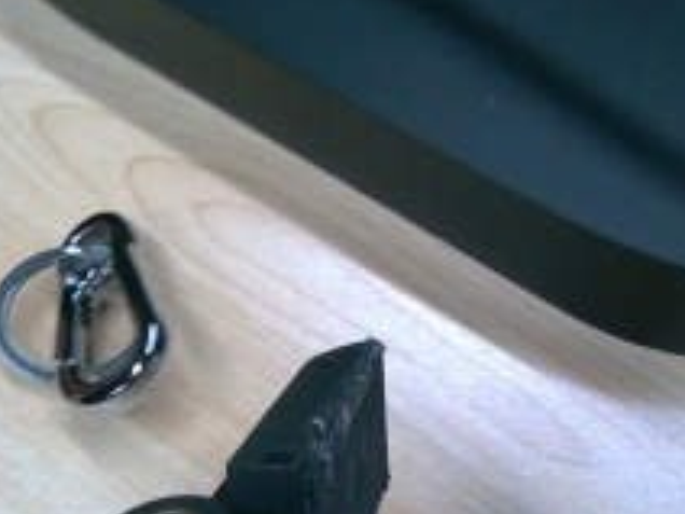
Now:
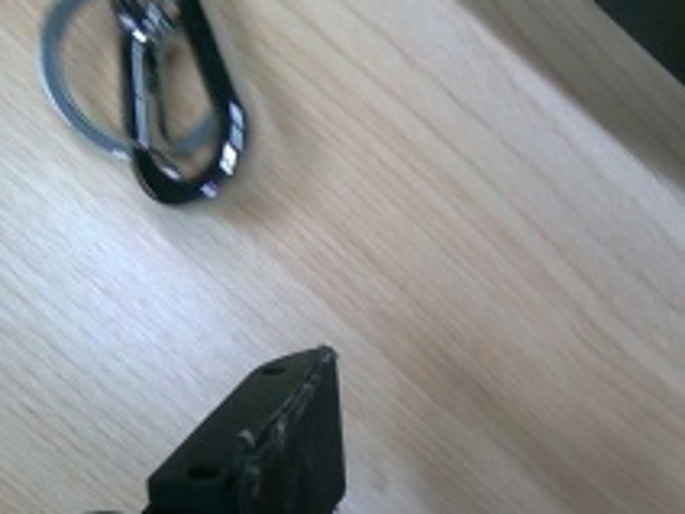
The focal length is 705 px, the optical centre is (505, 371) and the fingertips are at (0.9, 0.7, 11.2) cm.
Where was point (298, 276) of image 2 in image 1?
[204, 468]
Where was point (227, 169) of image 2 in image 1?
[139, 370]
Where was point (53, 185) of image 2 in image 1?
out of view
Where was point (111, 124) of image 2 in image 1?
[43, 360]
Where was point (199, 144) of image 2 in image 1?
[118, 360]
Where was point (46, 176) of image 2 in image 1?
out of view
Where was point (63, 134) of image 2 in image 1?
out of view
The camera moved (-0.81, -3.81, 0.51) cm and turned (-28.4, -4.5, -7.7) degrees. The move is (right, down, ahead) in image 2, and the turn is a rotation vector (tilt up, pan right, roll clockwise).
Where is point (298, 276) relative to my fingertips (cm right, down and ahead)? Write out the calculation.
In image 1: (204, 468)
Lens distortion: small
Corrected for the turn = (204, 468) rotated by (28.4, 4.5, 7.7) degrees = (263, 69)
Parallax in y = 69 - 276 = -207 px
Pixels from centre = 69 - 371 = -302 px
Depth = (focal length * move down - pixels from centre * move ahead) / parallax = (705 * (-3.81) - (-302) * 0.51) / (-207) = (-2686.05 - (-154.02)) / (-207) = -2532.03 / (-207) = 12.2 cm
Right of the camera = (x - centre x) * depth / focal length = (298 - 505) * 12.2 / 705 = -3.6 cm
Down from the camera = (y - centre y) * depth / focal length = (276 - 371) * 12.2 / 705 = -1.6 cm
From the fingertips = (right, down, depth) - fingertips = (-3.6, -1.6, 12.2) - (0.9, 0.7, 11.2) = (-4.5, -2.3, 1.0) cm
Is that point where the fingertips would close? no
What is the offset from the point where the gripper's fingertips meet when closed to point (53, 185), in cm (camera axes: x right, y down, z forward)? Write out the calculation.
In image 1: out of view, so can't triangulate
Depth by eye ~ 12.1 cm
Right of the camera = (x - centre x) * depth / focal length = (53 - 505) * 12.1 / 705 = -7.8 cm
Down from the camera = (y - centre y) * depth / focal length = (185 - 371) * 12.1 / 705 = -3.2 cm
From the fingertips = (right, down, depth) - fingertips = (-7.8, -3.2, 12.1) - (0.9, 0.7, 11.2) = (-8.7, -3.9, 0.9) cm
Is that point where the fingertips would close? no
